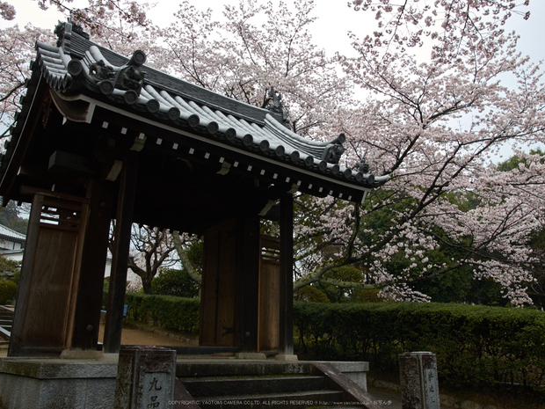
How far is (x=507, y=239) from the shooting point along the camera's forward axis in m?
12.7

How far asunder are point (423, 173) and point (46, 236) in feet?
28.8

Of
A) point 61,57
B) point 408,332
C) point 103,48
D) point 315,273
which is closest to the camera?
point 61,57

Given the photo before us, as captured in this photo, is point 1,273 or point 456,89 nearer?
point 456,89

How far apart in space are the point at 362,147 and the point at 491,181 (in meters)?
3.39

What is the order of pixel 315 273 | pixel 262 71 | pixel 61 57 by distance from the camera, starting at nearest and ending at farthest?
pixel 61 57
pixel 315 273
pixel 262 71

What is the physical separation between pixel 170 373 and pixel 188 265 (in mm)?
9242

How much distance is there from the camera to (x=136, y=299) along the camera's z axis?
1742cm

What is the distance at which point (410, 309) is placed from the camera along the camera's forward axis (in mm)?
8823

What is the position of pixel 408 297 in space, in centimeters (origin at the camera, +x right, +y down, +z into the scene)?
(423, 290, 1250)

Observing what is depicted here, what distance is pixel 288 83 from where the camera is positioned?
13.3 m

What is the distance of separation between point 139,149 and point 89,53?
8.93 feet

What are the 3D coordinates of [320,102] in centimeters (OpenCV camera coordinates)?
(166, -354, 1396)

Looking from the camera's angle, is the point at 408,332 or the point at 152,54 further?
the point at 152,54

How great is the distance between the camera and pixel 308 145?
6904mm

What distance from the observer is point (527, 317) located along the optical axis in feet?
22.7

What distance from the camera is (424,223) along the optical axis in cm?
1188

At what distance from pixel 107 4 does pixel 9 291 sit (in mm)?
17374

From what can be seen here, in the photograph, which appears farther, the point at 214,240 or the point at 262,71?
the point at 262,71

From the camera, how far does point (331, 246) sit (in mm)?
19655

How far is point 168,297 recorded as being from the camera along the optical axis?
15.0 metres

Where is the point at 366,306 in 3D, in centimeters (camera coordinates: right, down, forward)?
(231, 251, 989)

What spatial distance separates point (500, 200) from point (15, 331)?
1148cm
